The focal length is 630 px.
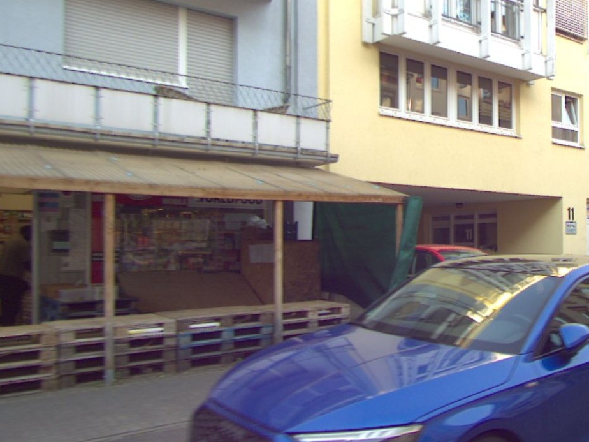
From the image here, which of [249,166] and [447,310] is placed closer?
[447,310]

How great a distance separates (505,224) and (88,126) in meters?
11.8

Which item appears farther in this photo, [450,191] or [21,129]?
[450,191]

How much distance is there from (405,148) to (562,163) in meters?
5.45

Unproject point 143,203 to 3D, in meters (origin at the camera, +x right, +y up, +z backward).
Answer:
(-2.35, 0.27, -10.71)

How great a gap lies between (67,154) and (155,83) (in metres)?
2.20

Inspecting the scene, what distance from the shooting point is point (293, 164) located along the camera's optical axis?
38.2ft

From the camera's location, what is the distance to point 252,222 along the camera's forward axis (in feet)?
36.4

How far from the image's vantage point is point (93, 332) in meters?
7.36

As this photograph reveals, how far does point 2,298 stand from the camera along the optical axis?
1100 cm

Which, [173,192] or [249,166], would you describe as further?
[249,166]

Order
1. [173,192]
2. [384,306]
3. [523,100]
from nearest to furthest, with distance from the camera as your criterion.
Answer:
[384,306] < [173,192] < [523,100]

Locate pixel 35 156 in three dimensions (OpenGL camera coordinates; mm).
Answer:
(-2905, 706, -7934)

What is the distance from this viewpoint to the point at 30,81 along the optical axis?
8.90 meters

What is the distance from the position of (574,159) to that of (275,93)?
9003 mm

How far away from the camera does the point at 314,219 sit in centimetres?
1109

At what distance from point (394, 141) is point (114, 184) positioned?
23.0 ft

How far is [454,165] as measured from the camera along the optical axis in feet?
44.9

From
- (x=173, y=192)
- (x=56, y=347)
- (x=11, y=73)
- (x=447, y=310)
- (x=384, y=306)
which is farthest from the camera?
(x=11, y=73)

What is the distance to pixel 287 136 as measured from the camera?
1048cm

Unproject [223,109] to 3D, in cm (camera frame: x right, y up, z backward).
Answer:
(-102, 162, -994)

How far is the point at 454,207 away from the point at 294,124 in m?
9.31

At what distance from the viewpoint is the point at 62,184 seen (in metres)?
6.85
